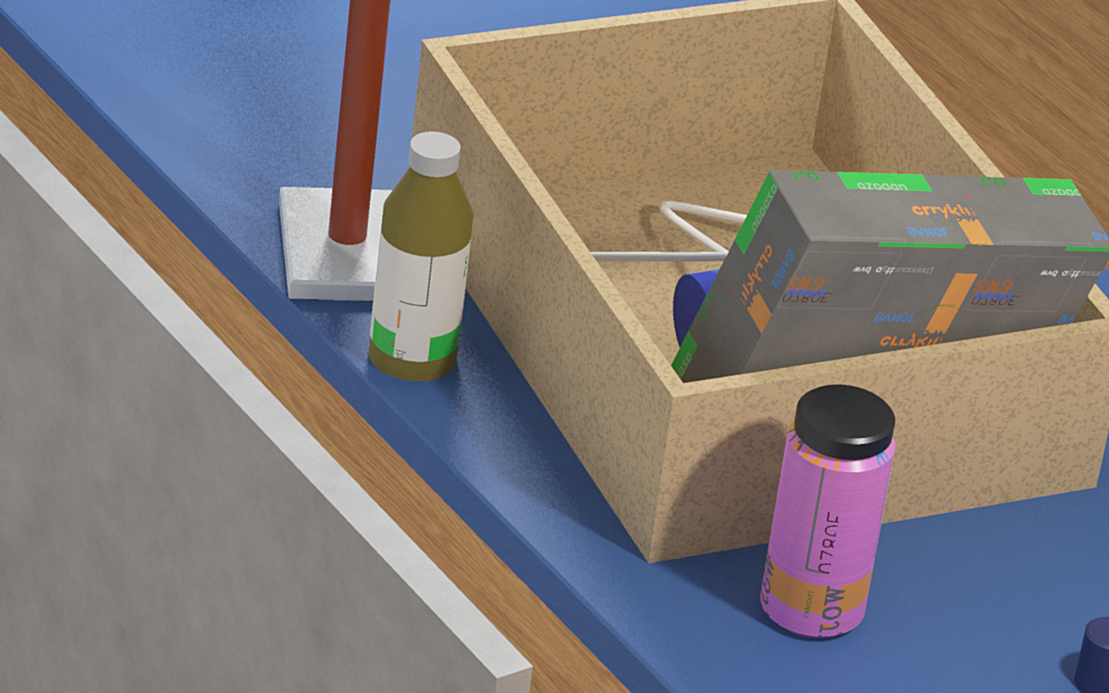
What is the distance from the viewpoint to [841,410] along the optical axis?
2.576 m

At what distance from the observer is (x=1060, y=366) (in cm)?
271.8

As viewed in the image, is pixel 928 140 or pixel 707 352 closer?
pixel 707 352

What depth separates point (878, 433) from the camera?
2561mm

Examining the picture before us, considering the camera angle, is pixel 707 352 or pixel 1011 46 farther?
pixel 1011 46

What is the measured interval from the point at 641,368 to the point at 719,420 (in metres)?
0.055

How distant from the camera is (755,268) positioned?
263.6 centimetres

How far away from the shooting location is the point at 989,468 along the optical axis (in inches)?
108.04

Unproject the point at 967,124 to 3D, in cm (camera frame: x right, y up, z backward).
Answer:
(44.4, 23.9, -491.2)

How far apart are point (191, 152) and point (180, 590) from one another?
2.143 feet

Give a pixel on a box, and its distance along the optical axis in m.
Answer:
(891,268), 2.630 m

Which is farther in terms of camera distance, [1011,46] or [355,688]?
[1011,46]

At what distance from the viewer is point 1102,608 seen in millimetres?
2690

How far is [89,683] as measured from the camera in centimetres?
251.7

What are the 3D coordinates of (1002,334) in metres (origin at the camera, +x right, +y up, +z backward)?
(0.265, 0.007, -2.699)

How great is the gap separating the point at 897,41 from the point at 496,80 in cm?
215.5

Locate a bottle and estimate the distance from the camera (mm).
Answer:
(422,265), 2756 mm

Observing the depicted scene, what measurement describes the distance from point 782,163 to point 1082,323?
386 mm

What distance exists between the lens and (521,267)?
280.1 centimetres
